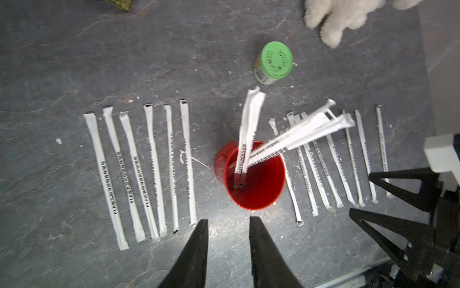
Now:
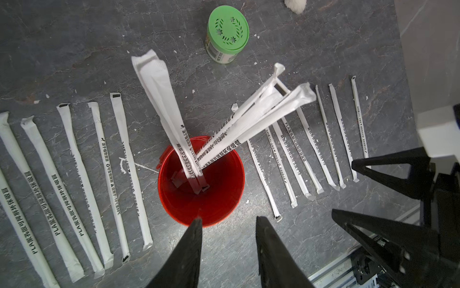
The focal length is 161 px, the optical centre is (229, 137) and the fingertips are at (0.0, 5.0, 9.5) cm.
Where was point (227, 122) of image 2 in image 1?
[282, 133]
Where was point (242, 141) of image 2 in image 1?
[290, 149]
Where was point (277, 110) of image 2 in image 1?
[323, 129]
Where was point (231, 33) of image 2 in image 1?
[278, 63]
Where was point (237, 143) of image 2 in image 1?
[285, 149]
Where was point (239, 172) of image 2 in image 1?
[281, 174]
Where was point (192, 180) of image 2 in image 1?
[237, 176]
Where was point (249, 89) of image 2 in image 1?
[284, 108]
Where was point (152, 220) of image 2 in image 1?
[197, 205]
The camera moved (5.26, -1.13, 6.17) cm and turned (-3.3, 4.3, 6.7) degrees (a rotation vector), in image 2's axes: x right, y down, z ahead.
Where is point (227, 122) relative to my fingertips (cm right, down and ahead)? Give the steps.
Match in image 1: (282, 133)
Lens distortion: small
Corrected for the turn = (282, 133) rotated by (3.3, -4.3, -6.7) degrees = (268, 119)
Parallax in x = 268 − 227 = 41 px
Pixels from centre = 268 − 229 = 39 px
Depth = (focal length × move right − pixels from centre × move ahead) / parallax = (161 × 5.26 − 39 × 6.17) / 41 = (846.86 − 240.63) / 41 = 606.23 / 41 = 14.8 cm
Right of the camera = (x − centre x) × depth / focal length = (227 − 229) × 14.8 / 161 = -0.2 cm
Down from the camera = (y − centre y) × depth / focal length = (122 − 137) × 14.8 / 161 = -1.4 cm
From the fingertips = (right, down, depth) − fingertips = (-0.2, -1.4, 14.8) − (0.0, 5.0, 9.5) = (-0.2, -6.4, 5.3) cm
If I closed now, would that point be between the fingertips? no
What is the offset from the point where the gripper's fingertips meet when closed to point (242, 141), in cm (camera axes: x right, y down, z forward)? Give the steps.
Match in image 1: (290, 149)
Lens distortion: small
Corrected for the turn = (290, 149) rotated by (3.3, -4.3, -6.7) degrees = (277, 133)
Parallax in x = 277 − 242 = 35 px
Pixels from centre = 277 − 229 = 48 px
Depth = (focal length × move right − pixels from centre × move ahead) / parallax = (161 × 5.26 − 48 × 6.17) / 35 = (846.86 − 296.16) / 35 = 550.7 / 35 = 15.7 cm
Right of the camera = (x − centre x) × depth / focal length = (242 − 229) × 15.7 / 161 = 1.3 cm
Down from the camera = (y − centre y) × depth / focal length = (141 − 137) × 15.7 / 161 = 0.4 cm
From the fingertips = (right, down, depth) − fingertips = (1.3, 0.4, 15.7) − (0.0, 5.0, 9.5) = (1.3, -4.6, 6.2) cm
If I closed now, would that point be between the fingertips? no
